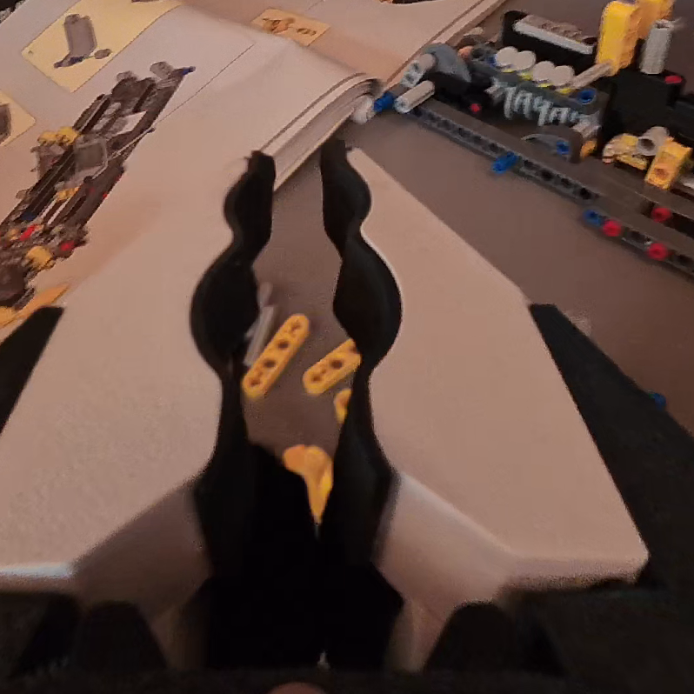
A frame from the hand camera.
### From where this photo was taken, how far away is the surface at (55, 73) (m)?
The depth is 0.316 meters.

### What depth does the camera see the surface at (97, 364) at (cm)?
The surface at (97, 364) sits about 8.6 centimeters away.

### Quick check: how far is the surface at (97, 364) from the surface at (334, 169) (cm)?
My estimate is 6.2 centimeters.

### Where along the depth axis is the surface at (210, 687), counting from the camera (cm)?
About 5.6 centimeters.

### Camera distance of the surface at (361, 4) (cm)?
I'd say 34.4 centimeters.

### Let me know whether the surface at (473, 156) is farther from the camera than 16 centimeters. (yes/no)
Yes

